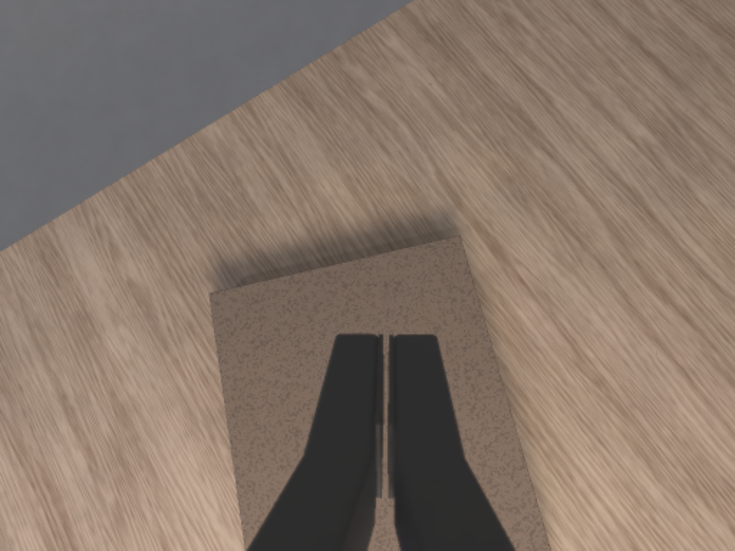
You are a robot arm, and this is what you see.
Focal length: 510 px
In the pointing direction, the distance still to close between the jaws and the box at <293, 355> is 22.1 cm.
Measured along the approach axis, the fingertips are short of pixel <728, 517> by 15.9 cm.
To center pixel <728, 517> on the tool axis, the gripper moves 24.7 cm to the right and 26.7 cm down.
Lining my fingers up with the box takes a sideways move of 6.9 cm to the left.
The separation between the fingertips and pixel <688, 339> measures 38.8 cm.
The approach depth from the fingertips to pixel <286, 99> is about 41.4 cm.
